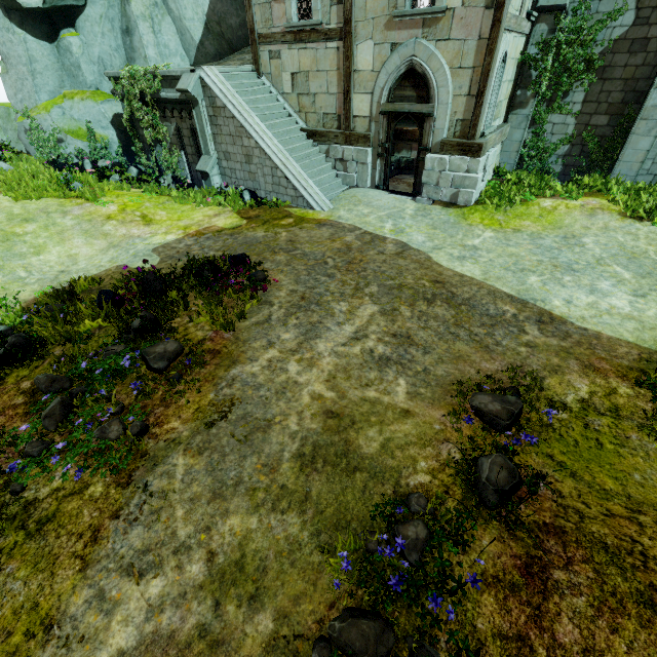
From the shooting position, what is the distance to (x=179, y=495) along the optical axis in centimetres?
377

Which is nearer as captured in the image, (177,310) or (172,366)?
(172,366)

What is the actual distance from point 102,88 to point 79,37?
1.82 m

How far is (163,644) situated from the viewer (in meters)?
2.80

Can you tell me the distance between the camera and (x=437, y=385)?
201 inches

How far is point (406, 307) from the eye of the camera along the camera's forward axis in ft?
21.7

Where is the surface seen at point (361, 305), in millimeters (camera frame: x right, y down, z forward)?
(675, -467, 6645)

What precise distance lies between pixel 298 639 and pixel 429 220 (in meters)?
9.99

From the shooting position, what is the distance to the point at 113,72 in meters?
12.7

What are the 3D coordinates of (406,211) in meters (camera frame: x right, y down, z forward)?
(2.52, -3.79, 10.68)

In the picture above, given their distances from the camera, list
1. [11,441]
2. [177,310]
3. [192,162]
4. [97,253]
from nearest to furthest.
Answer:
[11,441] → [177,310] → [97,253] → [192,162]

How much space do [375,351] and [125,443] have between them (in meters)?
3.87

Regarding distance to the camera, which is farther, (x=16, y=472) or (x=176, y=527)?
(x=16, y=472)

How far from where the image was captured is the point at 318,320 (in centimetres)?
627

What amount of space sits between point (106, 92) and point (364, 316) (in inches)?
714

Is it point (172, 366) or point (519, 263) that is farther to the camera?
point (519, 263)

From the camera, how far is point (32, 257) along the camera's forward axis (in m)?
8.54

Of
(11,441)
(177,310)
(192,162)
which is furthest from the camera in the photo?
(192,162)

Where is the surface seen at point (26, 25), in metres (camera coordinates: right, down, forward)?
(-12.45, -12.49, 13.52)

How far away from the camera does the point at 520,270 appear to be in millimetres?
7566

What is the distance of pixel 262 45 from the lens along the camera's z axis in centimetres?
1176

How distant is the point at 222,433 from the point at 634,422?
5.50m

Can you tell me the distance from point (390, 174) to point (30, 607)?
553 inches
